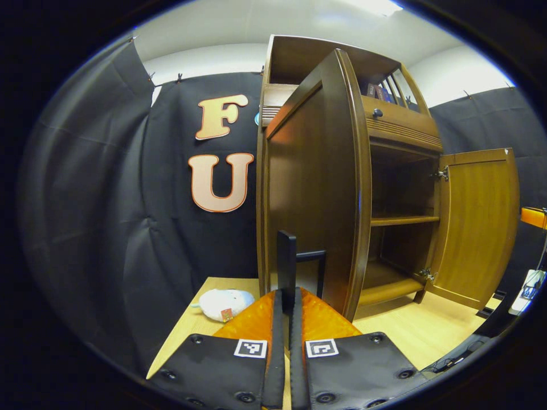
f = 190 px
the surface at [241, 122] camera depth: 86.5 centimetres
greater camera distance (the surface at [229, 76], the surface at [223, 314]): the surface at [229, 76]
shallower of the surface at [427, 162] and the surface at [233, 82]: the surface at [427, 162]
depth to the surface at [205, 81]: 86.3 centimetres
camera depth of the surface at [251, 91]: 87.7 centimetres
